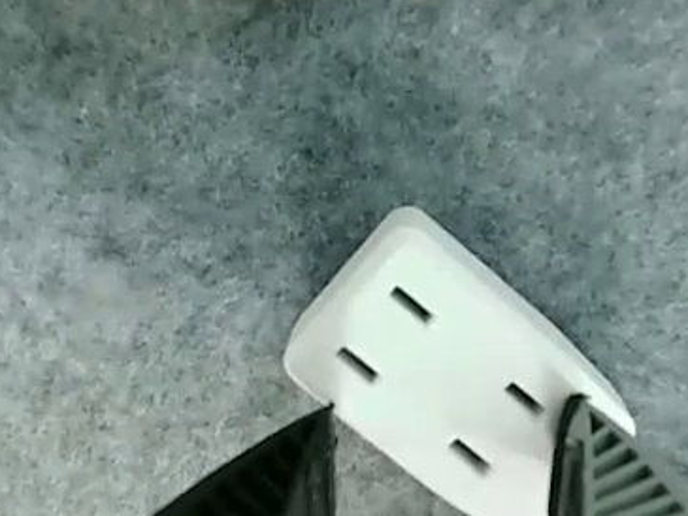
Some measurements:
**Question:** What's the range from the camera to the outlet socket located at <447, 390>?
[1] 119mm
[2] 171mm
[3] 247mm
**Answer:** [1] 119mm

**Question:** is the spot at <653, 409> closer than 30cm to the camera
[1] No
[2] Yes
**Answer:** [2] Yes

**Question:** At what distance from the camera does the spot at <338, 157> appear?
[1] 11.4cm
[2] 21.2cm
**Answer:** [1] 11.4cm

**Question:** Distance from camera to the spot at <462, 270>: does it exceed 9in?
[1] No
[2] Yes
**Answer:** [1] No

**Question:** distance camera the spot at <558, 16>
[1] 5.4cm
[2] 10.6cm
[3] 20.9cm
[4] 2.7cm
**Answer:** [2] 10.6cm

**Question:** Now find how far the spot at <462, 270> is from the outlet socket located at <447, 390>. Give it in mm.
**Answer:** 18mm.

